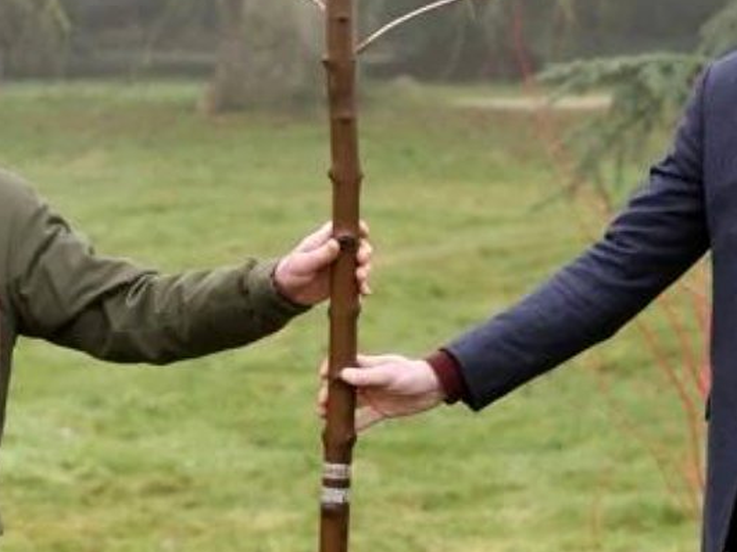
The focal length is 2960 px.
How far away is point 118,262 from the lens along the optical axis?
420cm

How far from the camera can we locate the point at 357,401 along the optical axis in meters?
3.95

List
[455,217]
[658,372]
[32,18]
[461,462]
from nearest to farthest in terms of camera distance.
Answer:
[461,462], [658,372], [455,217], [32,18]

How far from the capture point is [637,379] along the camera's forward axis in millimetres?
14402

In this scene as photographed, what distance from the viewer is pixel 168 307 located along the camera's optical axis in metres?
4.11

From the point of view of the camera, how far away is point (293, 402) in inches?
528

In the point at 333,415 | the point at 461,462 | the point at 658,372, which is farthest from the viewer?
the point at 658,372

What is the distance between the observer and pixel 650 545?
10.1 meters

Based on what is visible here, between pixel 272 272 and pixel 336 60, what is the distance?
0.51 m

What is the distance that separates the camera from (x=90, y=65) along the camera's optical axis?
106 ft

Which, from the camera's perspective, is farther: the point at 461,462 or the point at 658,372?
the point at 658,372

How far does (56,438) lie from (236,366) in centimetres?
215

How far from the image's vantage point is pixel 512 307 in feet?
13.8

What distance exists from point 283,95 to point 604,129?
39.7 feet

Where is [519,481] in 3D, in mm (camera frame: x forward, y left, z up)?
(11635, -594, -809)

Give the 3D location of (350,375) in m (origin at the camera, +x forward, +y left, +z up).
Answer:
(3.81, 0.02, -0.13)

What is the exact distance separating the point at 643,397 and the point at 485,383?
32.2ft

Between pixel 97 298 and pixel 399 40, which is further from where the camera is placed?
pixel 399 40

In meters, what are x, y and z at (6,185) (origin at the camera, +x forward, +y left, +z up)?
(4.14, 0.51, 0.13)

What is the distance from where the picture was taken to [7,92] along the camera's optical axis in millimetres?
29504

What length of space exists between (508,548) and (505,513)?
79 centimetres

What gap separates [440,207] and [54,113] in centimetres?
743

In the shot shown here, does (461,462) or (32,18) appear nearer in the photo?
(461,462)
